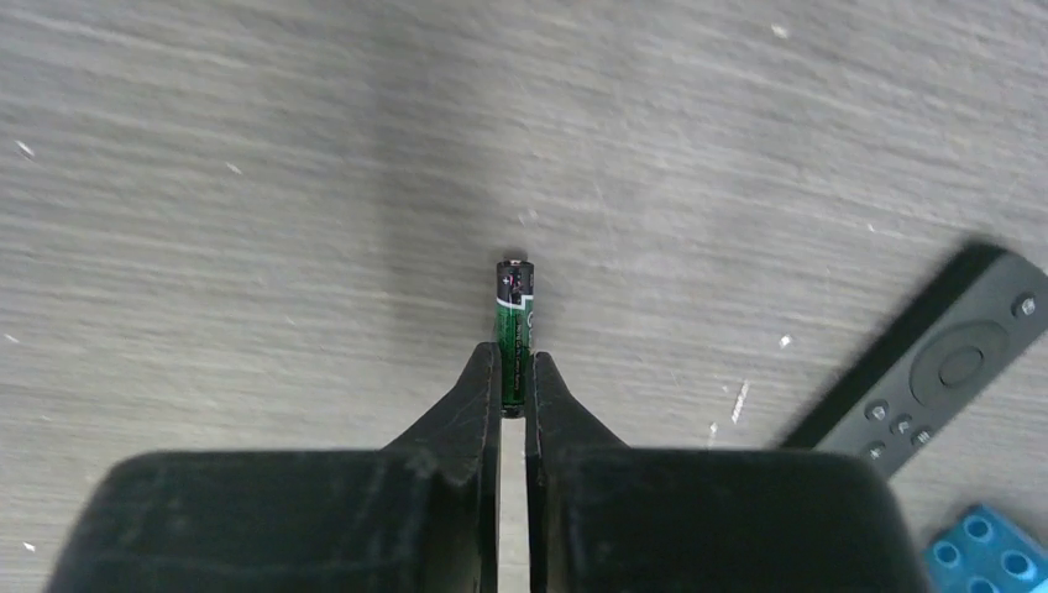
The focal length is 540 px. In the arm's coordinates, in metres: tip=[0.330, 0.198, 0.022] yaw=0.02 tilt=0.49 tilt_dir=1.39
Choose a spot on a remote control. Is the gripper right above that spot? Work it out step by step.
Remote control: pixel (973, 320)
Going straight down, the gripper lands at: (513, 342)
Gap right in the picture ≈ 0.138 m
Gap up in the picture ≈ 0.006 m
Picture right, in the arm's axes = (cos(yaw), sin(yaw)) = (cos(0.02), sin(0.02)) = (1.000, 0.020)
Picture up, in the arm's axes = (-sin(yaw), cos(yaw)) = (-0.020, 1.000)
Move = gap right · picture right + gap up · picture up = 0.138 · (1.000, 0.020) + 0.006 · (-0.020, 1.000) = (0.138, 0.009) m
Target = tip + move = (0.330, 0.198) + (0.138, 0.009) = (0.468, 0.207) m
Length of the move = √(0.138² + 0.009²) = 0.138 m
Lined up (within 0.02 m)? 0.138 ≥ 0.02, so no
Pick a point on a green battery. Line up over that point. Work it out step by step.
Green battery: pixel (514, 271)
Going straight down, the gripper lands at: (513, 342)
Gap right in the picture ≈ 0.000 m
Gap up in the picture ≈ 0.025 m
Picture right, in the arm's axes = (cos(yaw), sin(yaw)) = (cos(0.02), sin(0.02)) = (1.000, 0.020)
Picture up, in the arm's axes = (-sin(yaw), cos(yaw)) = (-0.020, 1.000)
Move = gap right · picture right + gap up · picture up = 0.000 · (1.000, 0.020) + 0.025 · (-0.020, 1.000) = (-0.001, 0.025) m
Target = tip + move = (0.330, 0.198) + (-0.001, 0.025) = (0.329, 0.223) m
Length of the move = √((-0.001)² + 0.025²) = 0.025 m
Lined up before moving (within 0.02 m)? 0.025 ≥ 0.02, so no
